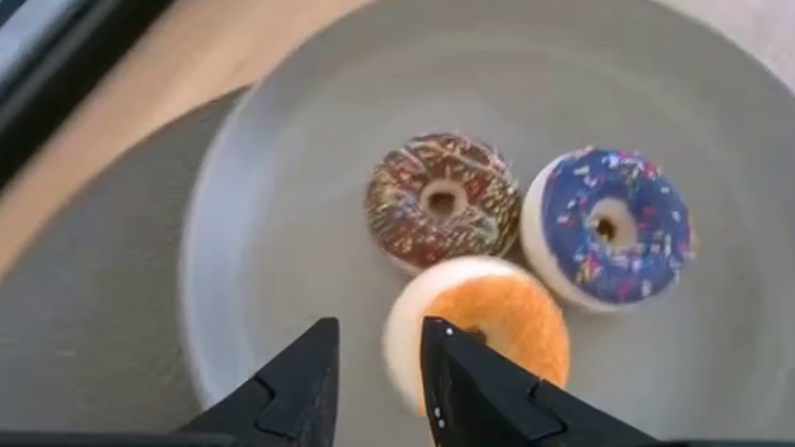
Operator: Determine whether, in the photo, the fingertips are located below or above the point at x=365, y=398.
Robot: above
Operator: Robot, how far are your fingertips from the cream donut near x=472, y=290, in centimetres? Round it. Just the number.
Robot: 3
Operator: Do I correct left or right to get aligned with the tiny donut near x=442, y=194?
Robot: right
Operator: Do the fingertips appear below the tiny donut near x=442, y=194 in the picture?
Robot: yes
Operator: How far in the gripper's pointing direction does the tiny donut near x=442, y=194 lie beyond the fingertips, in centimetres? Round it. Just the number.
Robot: 5
